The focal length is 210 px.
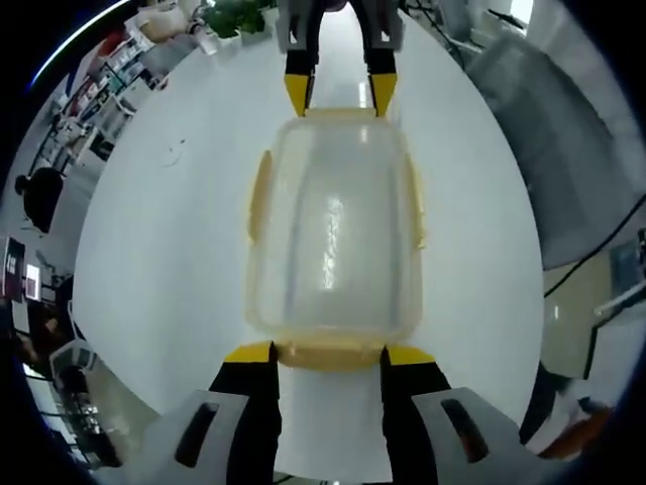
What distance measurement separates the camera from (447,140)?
0.237 meters

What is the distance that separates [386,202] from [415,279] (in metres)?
0.080

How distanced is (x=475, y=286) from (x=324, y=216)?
0.581 ft

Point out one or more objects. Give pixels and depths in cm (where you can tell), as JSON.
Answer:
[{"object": "end latch", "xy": [333, 362], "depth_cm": 10.7}, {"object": "white round table", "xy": [172, 253], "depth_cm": 25.3}, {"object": "clear plastic container", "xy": [333, 232]}, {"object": "plant", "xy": [237, 15]}]

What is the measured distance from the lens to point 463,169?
0.223m

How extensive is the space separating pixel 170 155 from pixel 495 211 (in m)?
0.562

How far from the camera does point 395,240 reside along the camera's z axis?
19.4cm

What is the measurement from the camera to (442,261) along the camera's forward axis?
19.9cm

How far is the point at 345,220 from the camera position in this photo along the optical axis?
0.206 meters

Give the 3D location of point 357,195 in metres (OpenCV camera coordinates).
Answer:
(0.030, -0.049, 0.212)

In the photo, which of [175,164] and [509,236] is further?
[175,164]

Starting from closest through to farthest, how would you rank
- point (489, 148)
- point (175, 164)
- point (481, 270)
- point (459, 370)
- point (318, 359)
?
point (318, 359)
point (459, 370)
point (481, 270)
point (489, 148)
point (175, 164)

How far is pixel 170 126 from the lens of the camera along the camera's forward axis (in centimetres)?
36.7

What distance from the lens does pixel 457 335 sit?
0.175 meters

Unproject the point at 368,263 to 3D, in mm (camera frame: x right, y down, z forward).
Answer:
(37, 17, 191)

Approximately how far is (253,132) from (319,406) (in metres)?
0.376

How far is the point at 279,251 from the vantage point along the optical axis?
0.206 meters

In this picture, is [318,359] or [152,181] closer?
[318,359]
